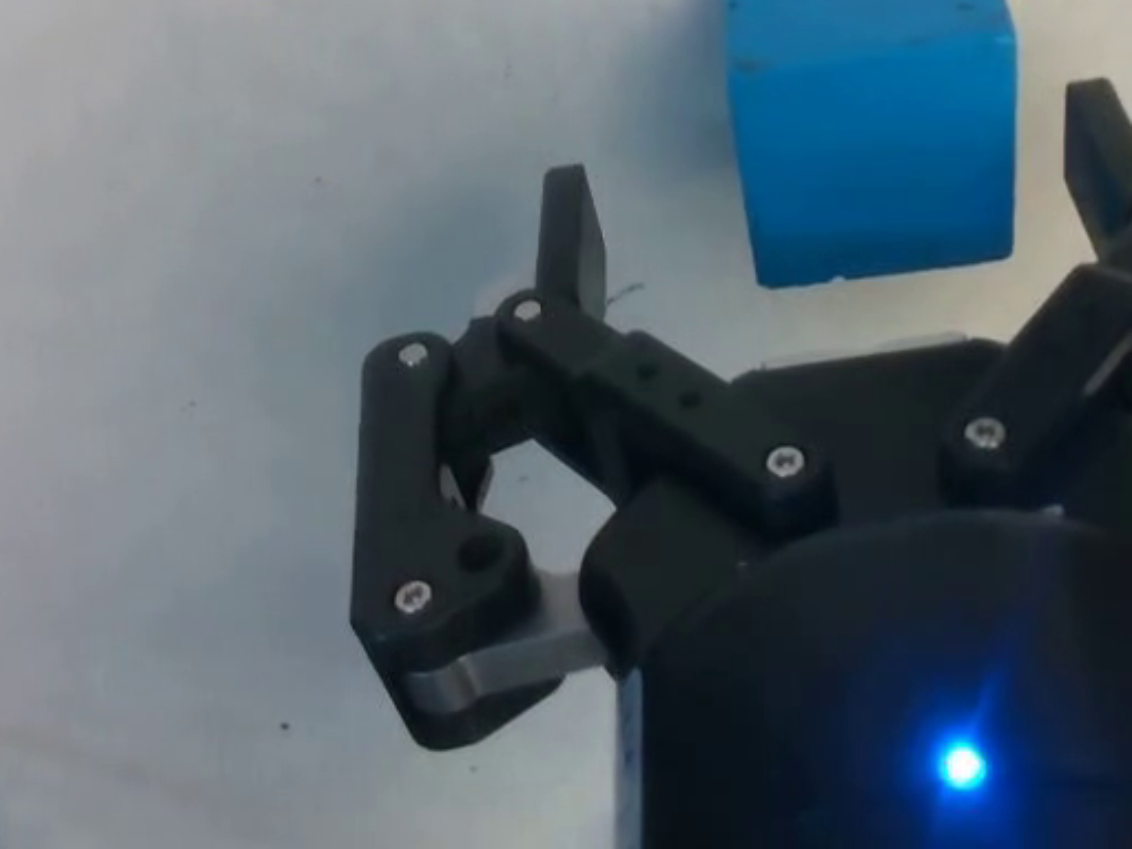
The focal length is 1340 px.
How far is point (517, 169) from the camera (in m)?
0.307
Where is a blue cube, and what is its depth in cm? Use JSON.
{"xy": [869, 96], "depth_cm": 23.7}
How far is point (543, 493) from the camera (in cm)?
37.6
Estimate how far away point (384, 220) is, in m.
0.318
